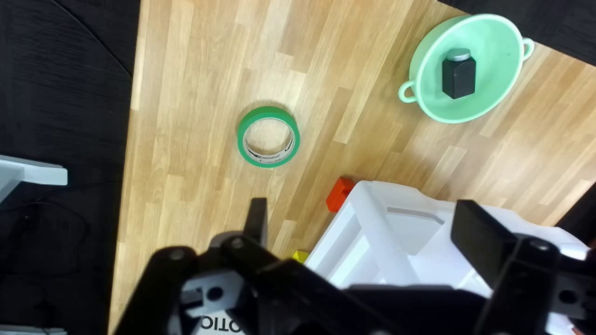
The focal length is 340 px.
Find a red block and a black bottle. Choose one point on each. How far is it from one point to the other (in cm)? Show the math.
Red block: at (339, 194), depth ~ 62.4 cm
Black bottle: at (459, 77), depth ~ 51.2 cm
Gap across the image ~ 24.7 cm
Depth gap = 62.4 - 51.2 = 11.2 cm
Total distance = sqrt(gap across the image**2 + depth gap**2) = sqrt(24.7**2 + 11.2**2) = 27.1 cm
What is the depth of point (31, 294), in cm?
176.2
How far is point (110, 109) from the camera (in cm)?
128.0
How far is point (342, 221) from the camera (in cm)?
58.7
